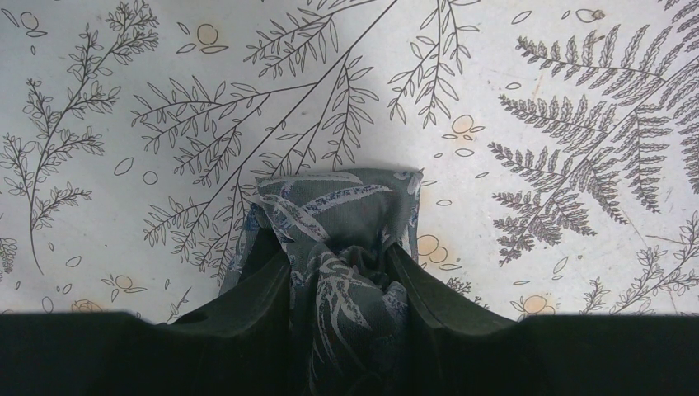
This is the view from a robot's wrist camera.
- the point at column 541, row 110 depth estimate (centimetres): 13
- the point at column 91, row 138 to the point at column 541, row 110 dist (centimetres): 18
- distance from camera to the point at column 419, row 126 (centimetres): 14
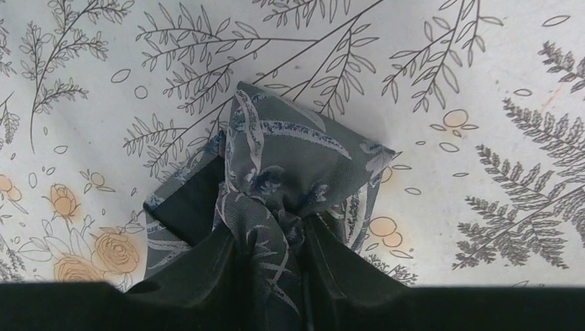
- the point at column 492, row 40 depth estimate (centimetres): 12
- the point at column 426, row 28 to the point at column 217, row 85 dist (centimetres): 8
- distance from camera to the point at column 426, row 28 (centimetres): 12
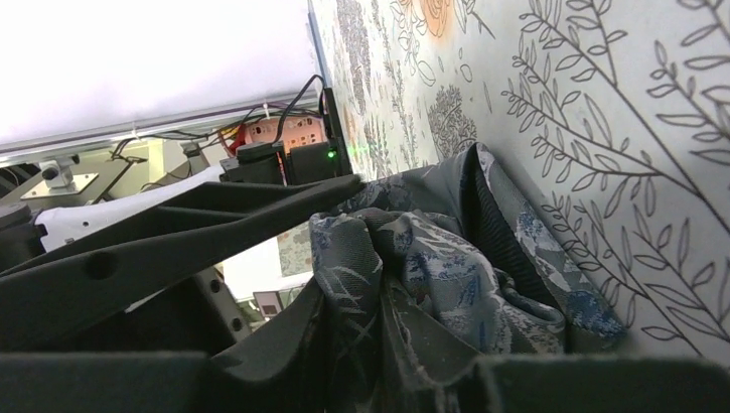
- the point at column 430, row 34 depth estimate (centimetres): 15
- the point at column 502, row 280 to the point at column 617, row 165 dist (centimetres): 5
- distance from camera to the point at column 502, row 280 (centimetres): 11
